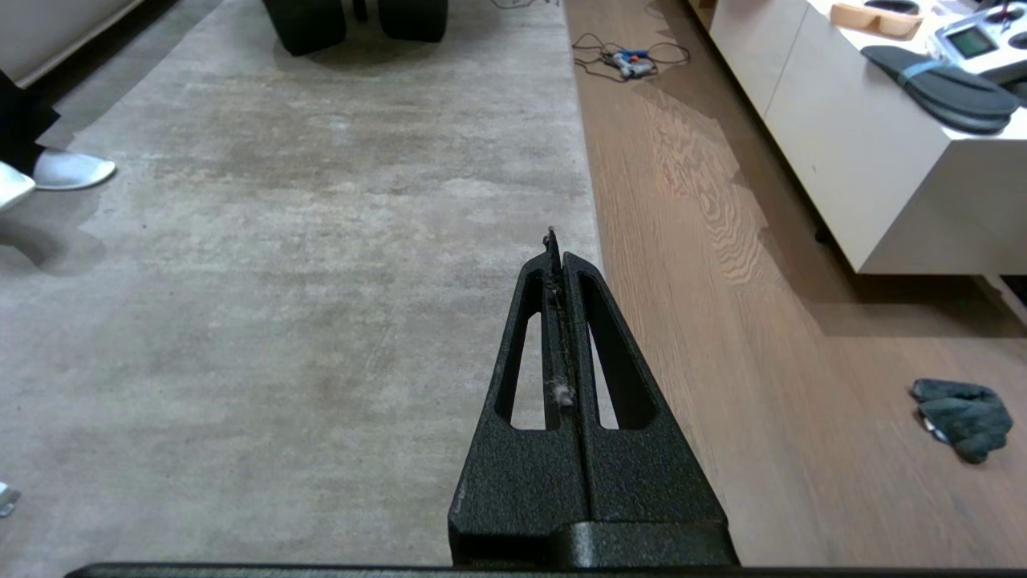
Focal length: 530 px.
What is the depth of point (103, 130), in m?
1.467
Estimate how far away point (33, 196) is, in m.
1.237
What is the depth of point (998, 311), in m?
1.095
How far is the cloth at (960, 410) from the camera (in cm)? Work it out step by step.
Actual span ≈ 11.5 cm
Edge pixels: (939, 439), (981, 385)
Span in pixels = √((981 - 939)² + (439 - 385)²) = 68 px
Distance from the camera = focal length × actual span / span in pixels = 530 × 11.5 / 68 = 89.6 cm
